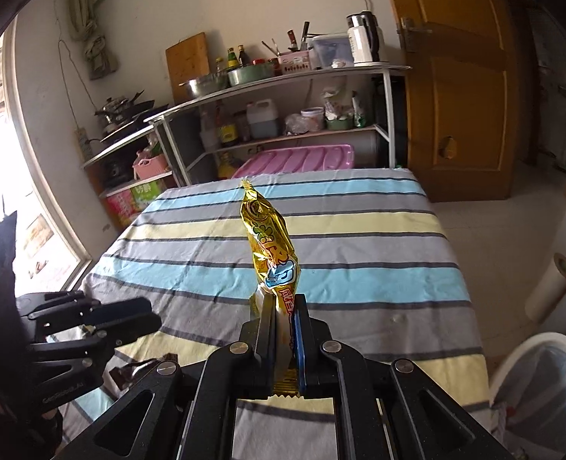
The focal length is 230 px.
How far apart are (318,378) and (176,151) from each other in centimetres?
116.2

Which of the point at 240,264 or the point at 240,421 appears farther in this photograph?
the point at 240,264

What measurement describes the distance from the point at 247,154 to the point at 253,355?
1.356 meters

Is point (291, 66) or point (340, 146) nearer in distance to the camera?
point (291, 66)

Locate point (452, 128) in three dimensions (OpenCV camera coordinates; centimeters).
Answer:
(82.3, -51.2, 84.4)

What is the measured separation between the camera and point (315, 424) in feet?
0.400

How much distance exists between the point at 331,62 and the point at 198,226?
0.996m

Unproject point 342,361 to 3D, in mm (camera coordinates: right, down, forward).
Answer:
(20, 43, 66)

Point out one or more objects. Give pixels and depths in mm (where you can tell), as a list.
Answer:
- brown wrapper [131,372]: 164 mm
- kettle [362,38]
- white bin [510,368]
- wooden door [457,102]: 758 mm
- striped tablecloth [358,254]: 248 mm
- pink lid [301,159]: 1026 mm

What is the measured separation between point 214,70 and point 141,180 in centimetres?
75.7

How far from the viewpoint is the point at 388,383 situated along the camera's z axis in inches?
2.30

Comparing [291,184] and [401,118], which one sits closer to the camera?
[291,184]

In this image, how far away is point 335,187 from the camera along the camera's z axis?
378 millimetres

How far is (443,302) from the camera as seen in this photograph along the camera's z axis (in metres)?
0.174

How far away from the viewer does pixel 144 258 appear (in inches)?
13.09

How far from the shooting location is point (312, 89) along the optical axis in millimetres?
1155

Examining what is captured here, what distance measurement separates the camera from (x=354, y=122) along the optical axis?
109.9 cm

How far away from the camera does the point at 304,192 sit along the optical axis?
38.7cm
